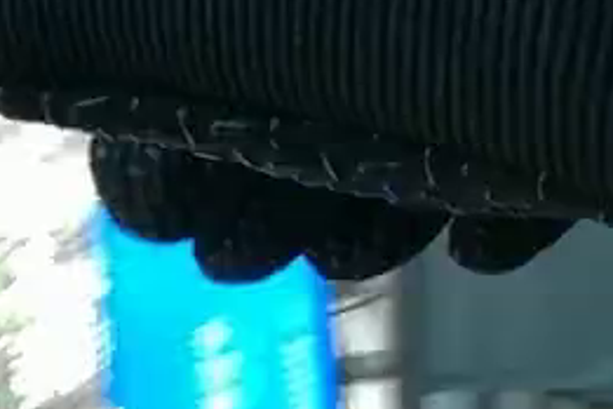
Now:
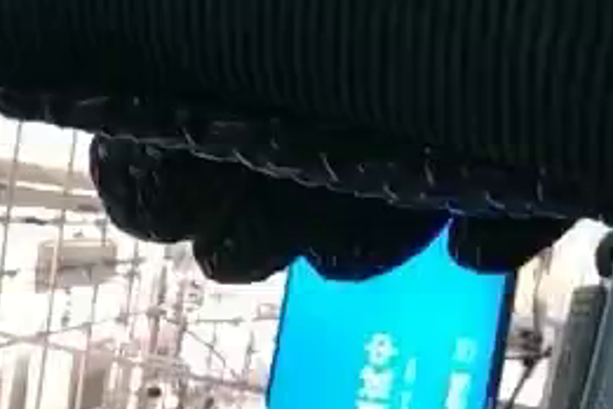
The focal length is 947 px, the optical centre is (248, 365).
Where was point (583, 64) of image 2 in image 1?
on the gripper
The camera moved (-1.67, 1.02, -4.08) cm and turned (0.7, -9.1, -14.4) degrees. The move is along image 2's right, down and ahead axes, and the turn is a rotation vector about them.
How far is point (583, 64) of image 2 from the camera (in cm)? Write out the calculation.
Same point in image 1: it moves with the camera, so can't triangulate
Depth ≈ 5.8 cm
